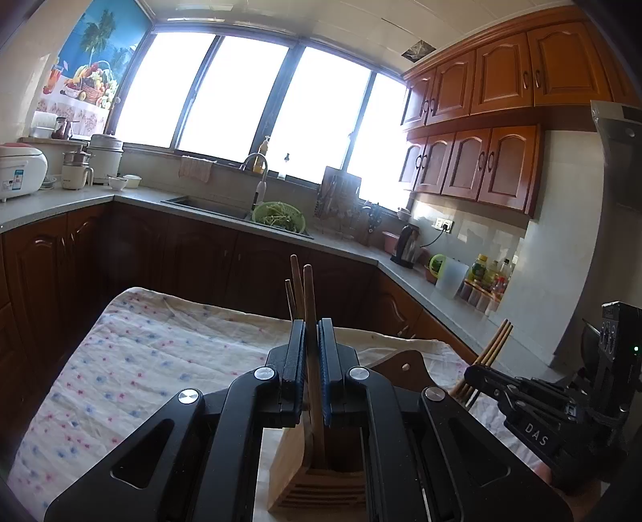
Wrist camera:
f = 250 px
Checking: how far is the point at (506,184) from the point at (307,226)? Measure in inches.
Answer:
Roughly 46.2 in.
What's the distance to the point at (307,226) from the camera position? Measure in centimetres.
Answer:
Roughly 156.9 cm.
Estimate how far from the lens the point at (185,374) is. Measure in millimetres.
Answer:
Roughly 284 mm.
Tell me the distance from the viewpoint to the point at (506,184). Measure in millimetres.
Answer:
Roughly 780 mm.
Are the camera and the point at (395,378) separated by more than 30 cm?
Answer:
Nope.
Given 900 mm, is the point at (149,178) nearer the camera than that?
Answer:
Nope.
